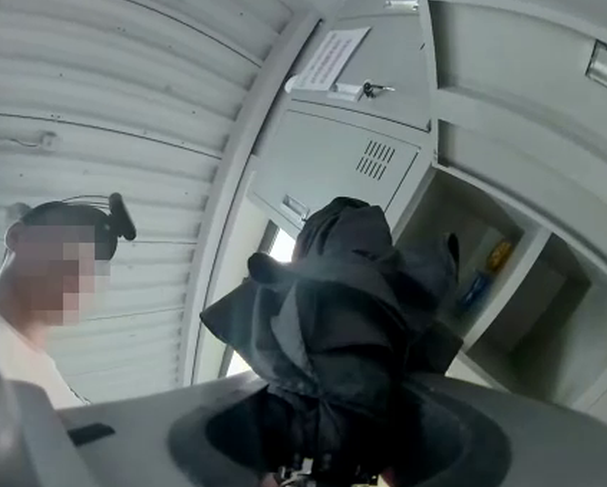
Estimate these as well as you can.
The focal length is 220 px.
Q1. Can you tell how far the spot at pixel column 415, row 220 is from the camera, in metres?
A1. 0.481 m

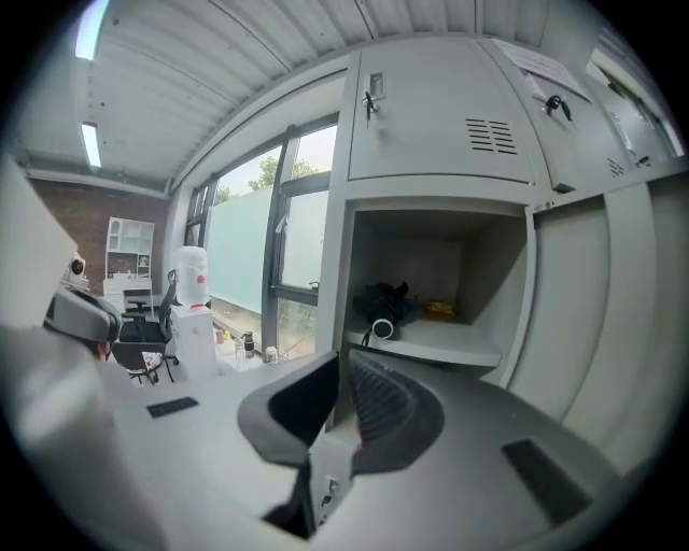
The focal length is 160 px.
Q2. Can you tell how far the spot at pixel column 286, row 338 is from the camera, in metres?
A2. 1.345 m

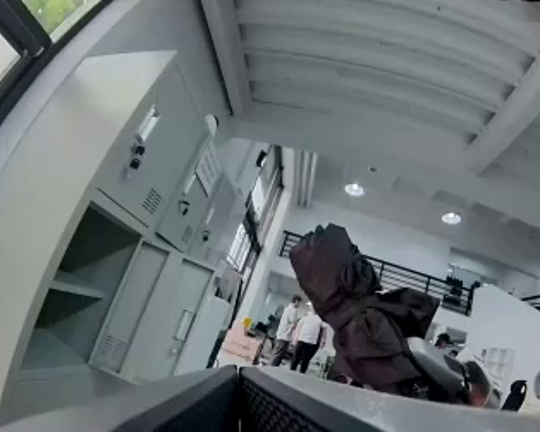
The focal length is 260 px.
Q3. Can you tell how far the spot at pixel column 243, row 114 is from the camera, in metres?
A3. 2.132 m

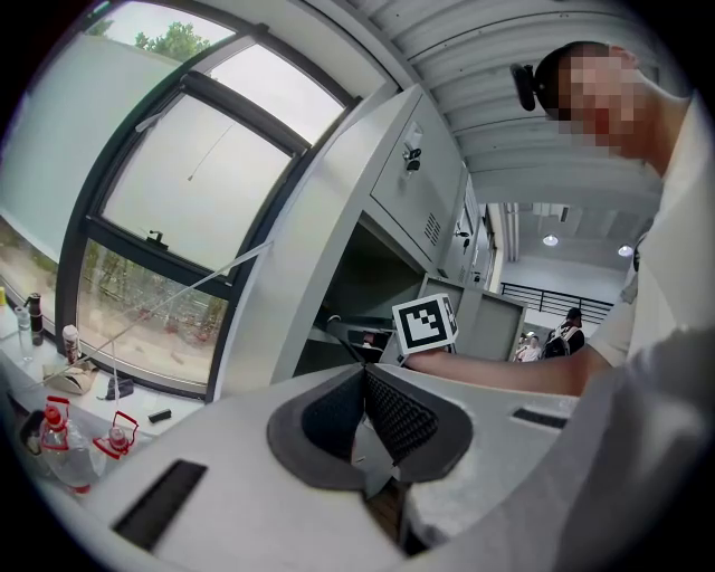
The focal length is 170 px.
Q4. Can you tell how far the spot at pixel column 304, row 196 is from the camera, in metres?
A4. 0.471 m

